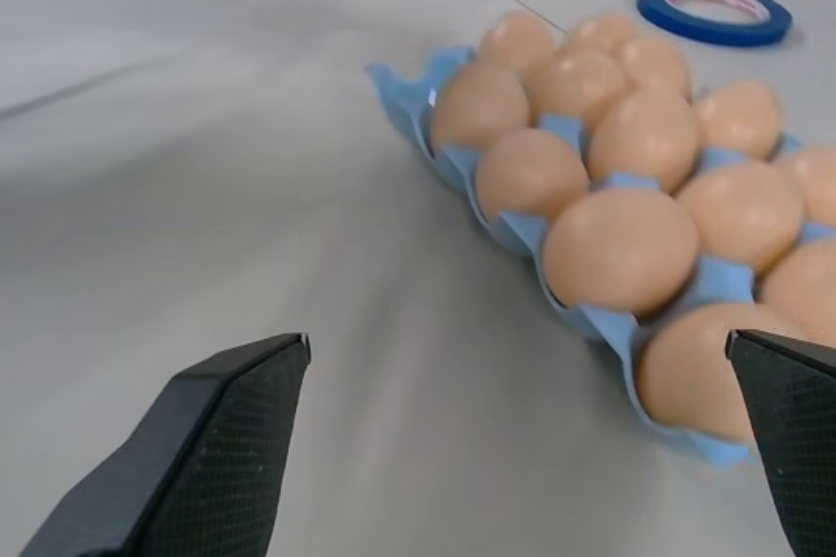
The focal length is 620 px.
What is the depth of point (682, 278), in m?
0.190
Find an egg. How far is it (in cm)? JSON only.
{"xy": [618, 250], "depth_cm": 18.2}
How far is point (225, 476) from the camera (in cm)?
7.0
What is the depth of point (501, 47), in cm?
30.0
